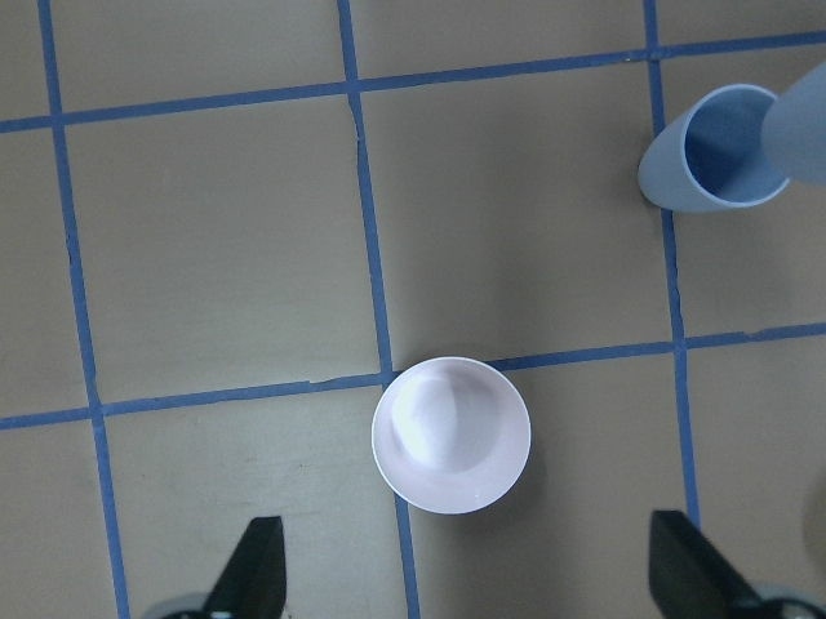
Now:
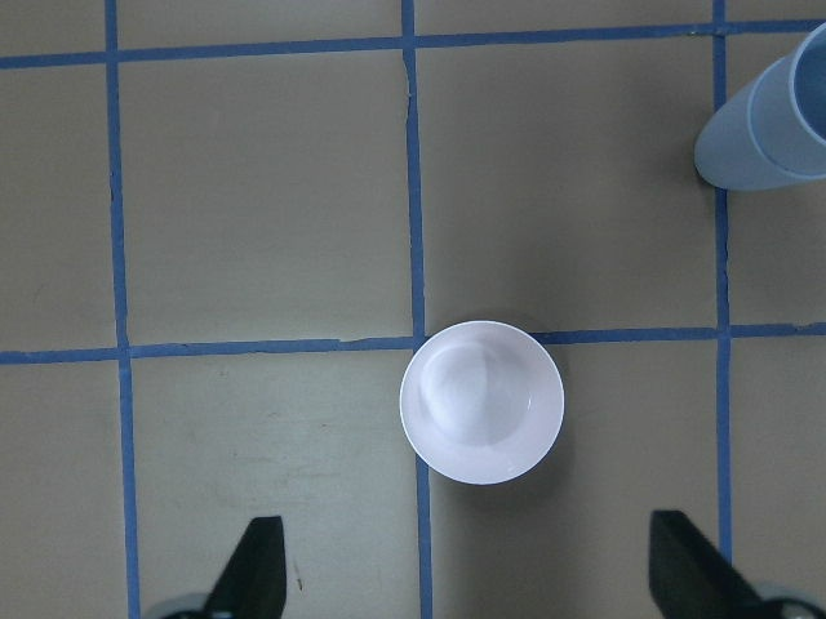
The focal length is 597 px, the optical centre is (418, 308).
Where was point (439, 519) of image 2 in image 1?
[420, 546]
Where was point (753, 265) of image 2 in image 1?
[701, 278]
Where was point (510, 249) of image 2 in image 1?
[469, 281]
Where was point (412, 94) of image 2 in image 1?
[361, 137]
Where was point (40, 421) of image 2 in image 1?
[19, 485]
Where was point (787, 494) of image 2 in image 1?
[749, 494]
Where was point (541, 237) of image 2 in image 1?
[498, 267]
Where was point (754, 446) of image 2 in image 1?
[715, 451]
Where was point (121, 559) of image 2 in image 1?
[113, 613]
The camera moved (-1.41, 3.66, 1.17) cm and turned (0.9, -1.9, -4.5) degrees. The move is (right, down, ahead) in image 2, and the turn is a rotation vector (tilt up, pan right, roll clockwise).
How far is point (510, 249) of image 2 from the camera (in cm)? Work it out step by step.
Match in image 1: (469, 281)
Lens distortion: small
Corrected for the turn = (469, 281) rotated by (-0.9, 1.9, 4.5) degrees = (491, 295)
Parallax in y = 295 − 249 = 46 px
Pixels from centre = 295 − 308 = -13 px
Depth = (focal length × move down − pixels from centre × move ahead) / parallax = (597 × 3.66 − (-13) × 1.17) / 46 = (2185.02 − (-15.21)) / 46 = 2200.23 / 46 = 47.8 cm
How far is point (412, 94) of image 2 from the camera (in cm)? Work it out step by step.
Match in image 1: (361, 137)
Lens distortion: small
Corrected for the turn = (361, 137) rotated by (-0.9, 1.9, 4.5) degrees = (394, 144)
Parallax in y = 144 − 94 = 50 px
Pixels from centre = 144 − 308 = -164 px
Depth = (focal length × move down − pixels from centre × move ahead) / parallax = (597 × 3.66 − (-164) × 1.17) / 50 = (2185.02 − (-191.88)) / 50 = 2376.9 / 50 = 47.5 cm
